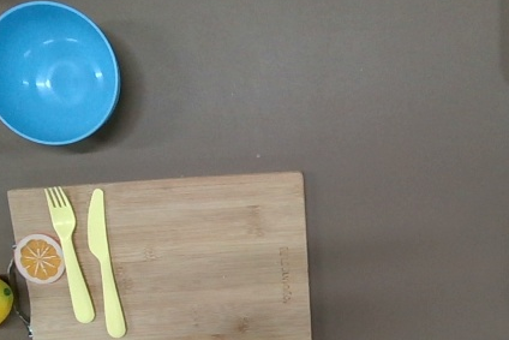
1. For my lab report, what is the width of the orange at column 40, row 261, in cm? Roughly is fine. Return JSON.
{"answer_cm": 6}
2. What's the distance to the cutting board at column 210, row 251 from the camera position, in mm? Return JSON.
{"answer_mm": 533}
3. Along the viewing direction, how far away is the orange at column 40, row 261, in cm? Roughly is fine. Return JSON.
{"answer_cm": 53}
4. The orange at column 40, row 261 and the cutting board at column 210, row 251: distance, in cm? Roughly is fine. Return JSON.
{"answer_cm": 19}
